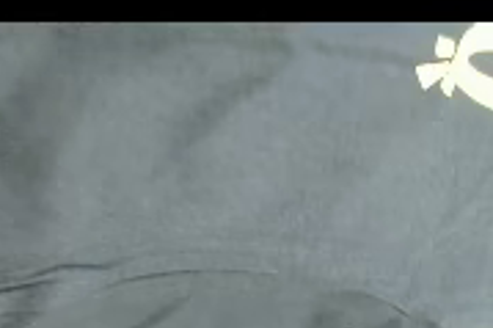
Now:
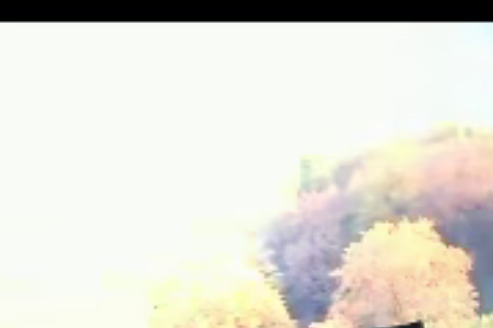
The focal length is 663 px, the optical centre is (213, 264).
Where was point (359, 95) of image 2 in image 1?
out of view
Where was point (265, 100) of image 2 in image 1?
out of view
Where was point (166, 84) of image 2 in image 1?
out of view
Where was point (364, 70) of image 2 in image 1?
out of view
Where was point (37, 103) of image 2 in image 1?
out of view
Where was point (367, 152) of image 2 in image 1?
out of view
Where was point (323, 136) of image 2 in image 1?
out of view
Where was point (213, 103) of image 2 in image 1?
out of view
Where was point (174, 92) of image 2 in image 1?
out of view
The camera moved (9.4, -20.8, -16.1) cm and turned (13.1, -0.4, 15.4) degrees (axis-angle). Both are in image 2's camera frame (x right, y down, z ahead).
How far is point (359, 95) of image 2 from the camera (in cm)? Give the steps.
In image 1: out of view, so can't triangulate
Depth ≈ 47.9 cm
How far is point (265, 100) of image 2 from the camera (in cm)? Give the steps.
In image 1: out of view, so can't triangulate
Depth ≈ 44.0 cm
